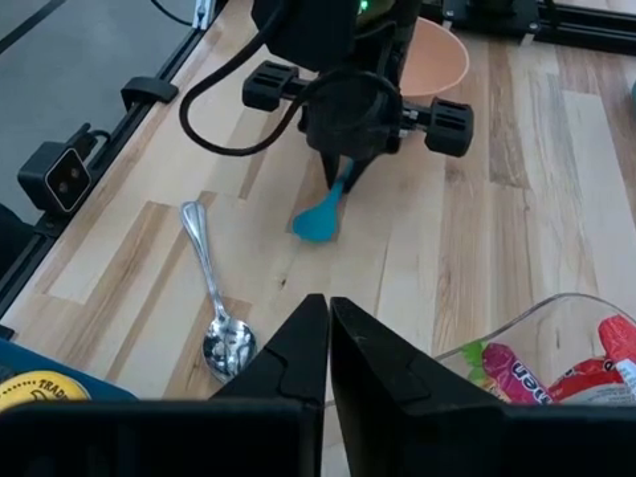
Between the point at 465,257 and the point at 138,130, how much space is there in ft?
1.138

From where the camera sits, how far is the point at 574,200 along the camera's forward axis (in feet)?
1.407

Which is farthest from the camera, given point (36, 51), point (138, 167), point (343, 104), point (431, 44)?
point (36, 51)

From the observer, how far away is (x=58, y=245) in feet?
1.146

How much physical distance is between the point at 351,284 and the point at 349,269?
0.54 inches

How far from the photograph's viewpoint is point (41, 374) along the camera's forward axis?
7.29 inches

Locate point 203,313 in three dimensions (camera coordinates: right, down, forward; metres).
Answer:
(-0.089, 0.058, 0.326)

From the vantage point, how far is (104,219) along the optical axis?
36.9 cm

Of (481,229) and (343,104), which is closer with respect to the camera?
(343,104)

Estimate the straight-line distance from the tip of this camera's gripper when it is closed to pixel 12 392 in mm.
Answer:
159

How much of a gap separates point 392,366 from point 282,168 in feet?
1.208

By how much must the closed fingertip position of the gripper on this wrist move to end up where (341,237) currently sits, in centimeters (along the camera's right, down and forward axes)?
(1.7, -2.0, 27.0)

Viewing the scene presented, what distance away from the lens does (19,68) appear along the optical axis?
186.0cm

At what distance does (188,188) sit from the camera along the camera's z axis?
39.8 cm

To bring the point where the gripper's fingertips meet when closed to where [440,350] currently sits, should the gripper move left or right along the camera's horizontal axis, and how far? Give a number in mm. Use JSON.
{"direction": "right", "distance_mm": 88}

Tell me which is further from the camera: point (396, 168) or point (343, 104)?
point (396, 168)

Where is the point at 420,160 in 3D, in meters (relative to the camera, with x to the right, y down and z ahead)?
(0.104, -0.079, 0.445)

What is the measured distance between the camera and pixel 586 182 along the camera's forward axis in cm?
44.5

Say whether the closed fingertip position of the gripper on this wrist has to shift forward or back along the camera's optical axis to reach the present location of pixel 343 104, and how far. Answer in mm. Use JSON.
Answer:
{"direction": "forward", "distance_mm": 180}

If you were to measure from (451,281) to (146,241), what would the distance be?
25.9 centimetres

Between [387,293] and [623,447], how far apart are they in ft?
1.038

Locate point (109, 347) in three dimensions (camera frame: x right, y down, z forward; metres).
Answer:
(-0.153, 0.080, 0.303)

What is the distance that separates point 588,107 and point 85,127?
0.550m

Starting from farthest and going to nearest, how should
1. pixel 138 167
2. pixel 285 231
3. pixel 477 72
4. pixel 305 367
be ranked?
pixel 477 72, pixel 138 167, pixel 285 231, pixel 305 367

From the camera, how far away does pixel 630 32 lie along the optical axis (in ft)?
1.991

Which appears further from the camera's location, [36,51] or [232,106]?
[36,51]

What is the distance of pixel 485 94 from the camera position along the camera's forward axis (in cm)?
52.0
